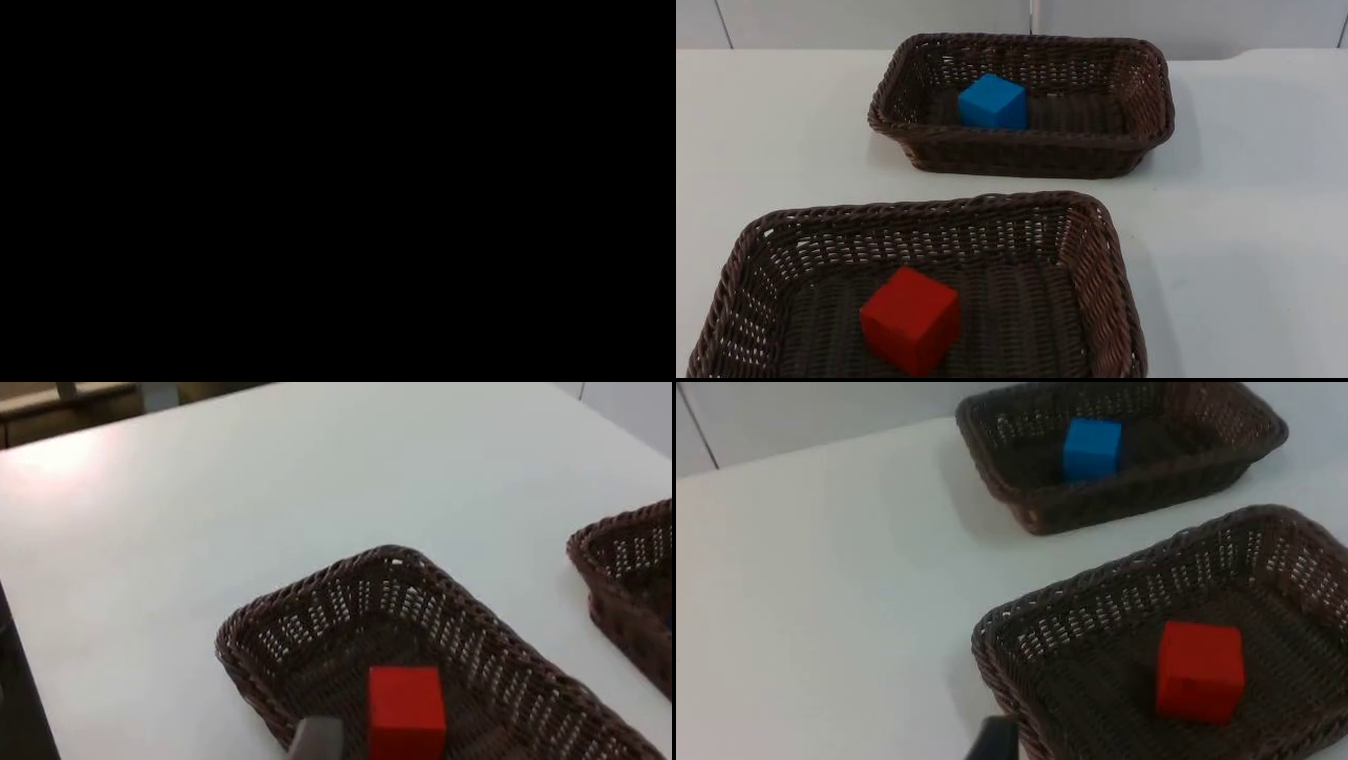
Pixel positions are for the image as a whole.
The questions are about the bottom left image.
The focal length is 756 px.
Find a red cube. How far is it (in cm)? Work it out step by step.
Pixel: (405, 713)
Edges: (368, 716), (444, 716)
Apparent size = 444 − 368 = 76 px
Real size ≈ 5.1 cm
Distance = focal length × real size ÷ apparent size = 756 × 5.1 ÷ 76 = 50.7 cm
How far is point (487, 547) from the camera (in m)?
0.73
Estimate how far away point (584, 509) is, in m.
0.78
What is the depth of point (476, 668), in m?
0.58
